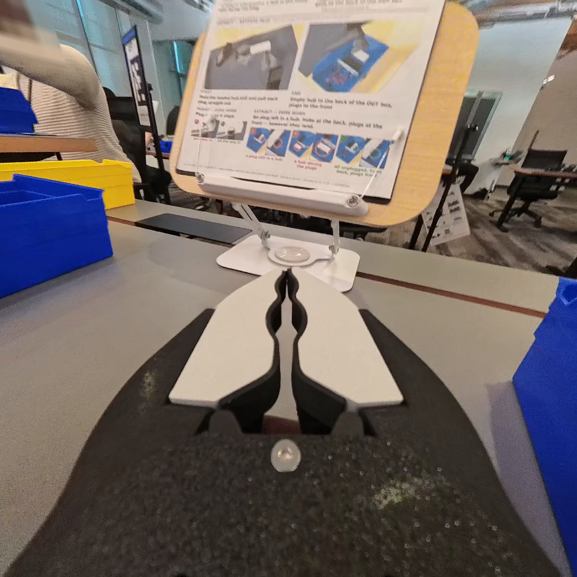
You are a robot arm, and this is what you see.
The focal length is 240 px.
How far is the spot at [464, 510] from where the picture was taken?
4.2 centimetres
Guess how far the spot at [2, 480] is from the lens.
14.4 centimetres
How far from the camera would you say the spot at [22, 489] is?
14.1 centimetres
